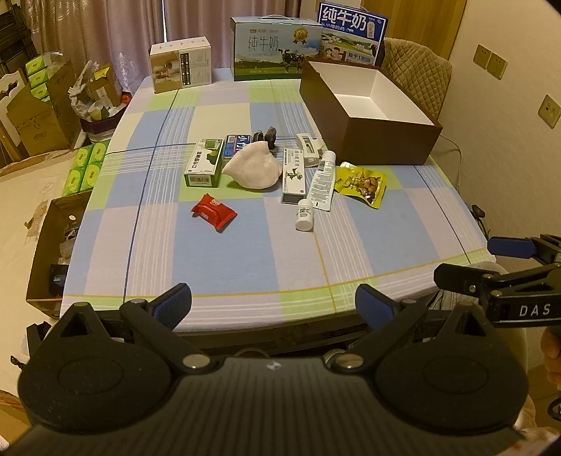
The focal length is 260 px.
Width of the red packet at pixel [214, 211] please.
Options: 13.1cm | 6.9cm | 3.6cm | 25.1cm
3.6cm

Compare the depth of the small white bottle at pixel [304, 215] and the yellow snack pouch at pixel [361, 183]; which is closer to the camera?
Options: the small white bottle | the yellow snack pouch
the small white bottle

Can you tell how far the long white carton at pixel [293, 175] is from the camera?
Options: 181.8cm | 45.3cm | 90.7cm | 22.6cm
45.3cm

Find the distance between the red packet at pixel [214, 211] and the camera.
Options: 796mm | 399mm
399mm

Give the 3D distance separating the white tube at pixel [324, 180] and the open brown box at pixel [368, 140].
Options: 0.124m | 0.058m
0.124m

